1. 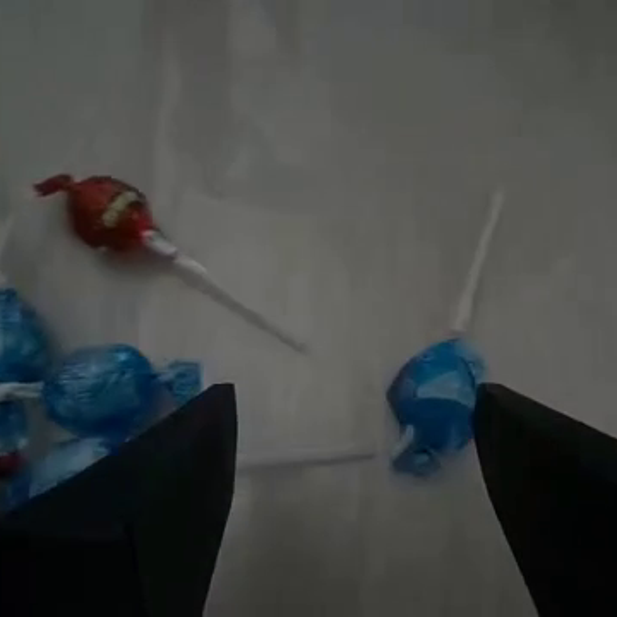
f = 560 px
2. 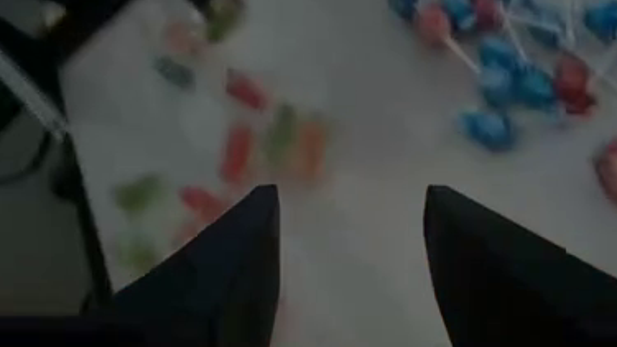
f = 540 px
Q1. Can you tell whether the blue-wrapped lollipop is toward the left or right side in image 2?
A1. right

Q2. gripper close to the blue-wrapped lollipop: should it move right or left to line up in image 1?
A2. left

